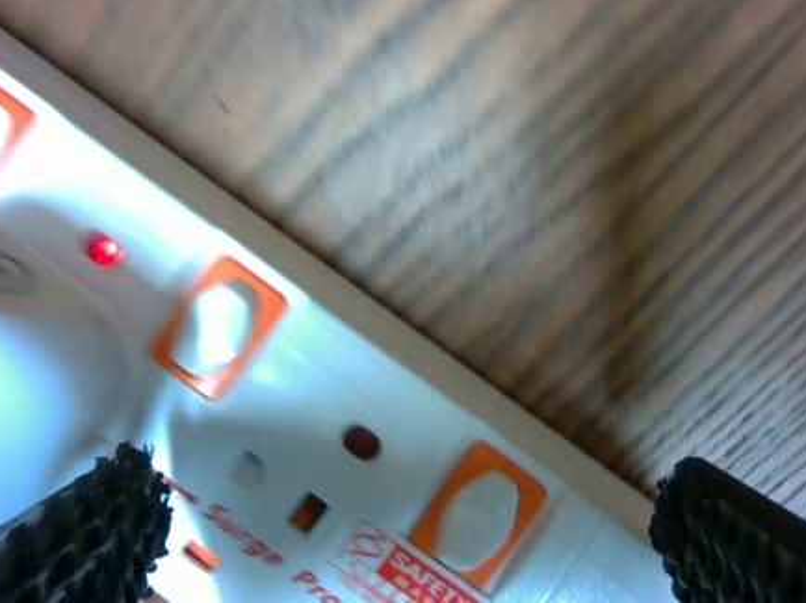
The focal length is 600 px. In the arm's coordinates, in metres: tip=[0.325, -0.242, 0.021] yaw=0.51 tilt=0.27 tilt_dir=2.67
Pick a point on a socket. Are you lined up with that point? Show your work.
Socket: at (318, 474)
Where the gripper would land: (428, 471)
Error right in the image ≈ -0.018 m
Error up in the image ≈ -0.002 m
Image right, in the arm's axes = (cos(yaw), sin(yaw)) = (cos(0.51), sin(0.51)) = (0.873, 0.488)
Image up, in the arm's axes = (-sin(yaw), cos(yaw)) = (-0.488, 0.873)
Move = error right × image right + error up × image up = -0.018 × (0.873, 0.488) + (-0.002) × (-0.488, 0.873) = (-0.015, -0.011) m
Goal = tip + move = (0.325, -0.242) + (-0.015, -0.011) = (0.310, -0.253) m
Distance to move = √((-0.015)² + (-0.011)²) = 0.019 m
Lined up (within 0.02 m)? 0.019 < 0.02, so yes
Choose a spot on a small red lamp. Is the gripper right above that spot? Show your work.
Small red lamp: at (106, 253)
Where the gripper would land: (428, 471)
Error right in the image ≈ -0.055 m
Error up in the image ≈ 0.034 m
Image right, in the arm's axes = (cos(yaw), sin(yaw)) = (cos(0.51), sin(0.51)) = (0.873, 0.488)
Image up, in the arm's axes = (-sin(yaw), cos(yaw)) = (-0.488, 0.873)
Move = error right × image right + error up × image up = -0.055 × (0.873, 0.488) + 0.034 × (-0.488, 0.873) = (-0.065, 0.003) m
Goal = tip + move = (0.325, -0.242) + (-0.065, 0.003) = (0.260, -0.239) m
Distance to move = √((-0.065)² + 0.003²) = 0.065 m
Lined up (within 0.02 m)? 0.065 ≥ 0.02, so no
